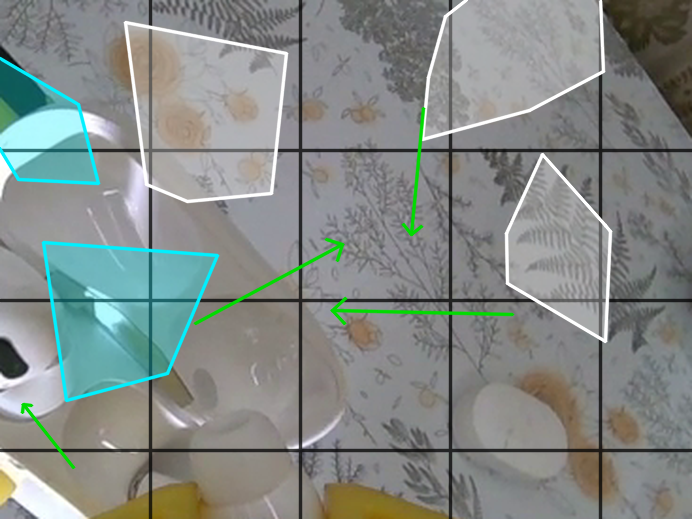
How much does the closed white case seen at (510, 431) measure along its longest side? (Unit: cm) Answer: 6.2 centimeters
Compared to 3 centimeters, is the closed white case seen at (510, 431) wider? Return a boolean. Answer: True
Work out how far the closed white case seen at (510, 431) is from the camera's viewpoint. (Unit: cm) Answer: 36.4 centimeters
